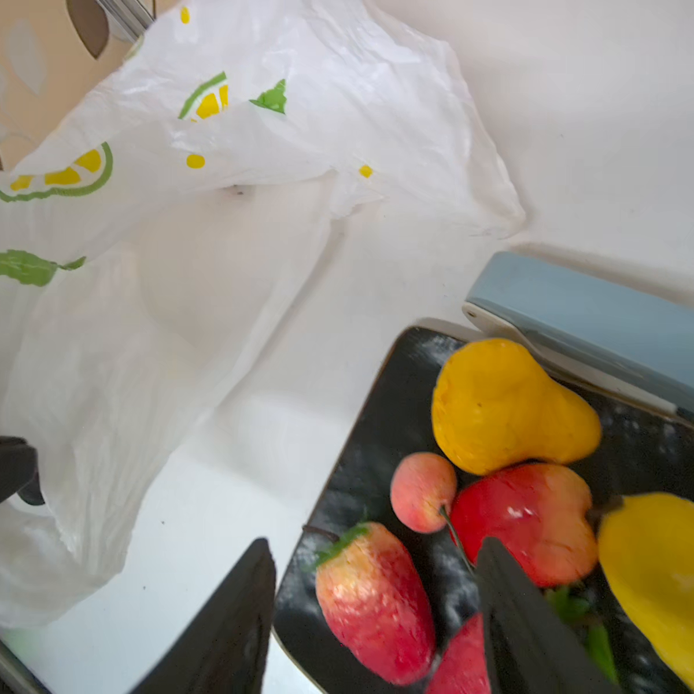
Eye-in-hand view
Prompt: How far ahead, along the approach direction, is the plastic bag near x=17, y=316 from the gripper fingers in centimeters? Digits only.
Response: 10.3

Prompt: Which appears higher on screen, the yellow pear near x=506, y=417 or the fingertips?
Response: the yellow pear near x=506, y=417

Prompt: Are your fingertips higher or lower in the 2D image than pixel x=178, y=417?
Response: lower

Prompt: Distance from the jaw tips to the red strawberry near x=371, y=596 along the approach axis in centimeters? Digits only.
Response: 5.5

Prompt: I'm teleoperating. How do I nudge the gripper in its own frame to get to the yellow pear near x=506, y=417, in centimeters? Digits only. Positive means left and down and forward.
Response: [-6.2, 2.3, 8.1]

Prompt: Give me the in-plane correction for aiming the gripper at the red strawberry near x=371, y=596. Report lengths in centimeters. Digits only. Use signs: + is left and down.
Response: [0.0, 10.4]

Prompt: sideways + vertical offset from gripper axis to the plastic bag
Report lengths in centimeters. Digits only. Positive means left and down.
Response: [16.1, -1.6]

